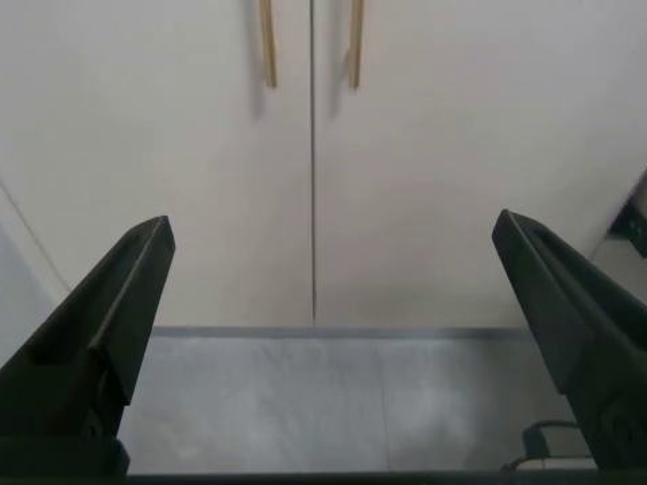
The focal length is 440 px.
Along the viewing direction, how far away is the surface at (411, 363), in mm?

766 mm

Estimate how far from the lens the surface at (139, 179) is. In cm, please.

47.9 cm

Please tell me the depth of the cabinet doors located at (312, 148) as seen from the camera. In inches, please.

18.1 in

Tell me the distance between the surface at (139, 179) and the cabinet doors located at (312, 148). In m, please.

0.196 m

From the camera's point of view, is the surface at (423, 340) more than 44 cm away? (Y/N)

Y

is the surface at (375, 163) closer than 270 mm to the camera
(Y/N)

N

